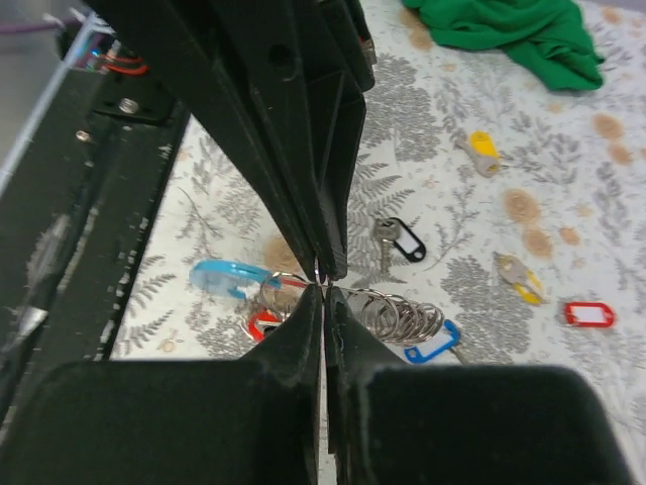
Query: If the blue handle at pixel (414, 354) rolls and bumps the red tag at pixel (581, 313), does the red tag at pixel (581, 313) get pushed right or left as the camera sees it?
Result: right
Query: From the camera's view, can you rule out the red tag at pixel (581, 313) being to the right of the blue handle at pixel (414, 354)?
Result: no
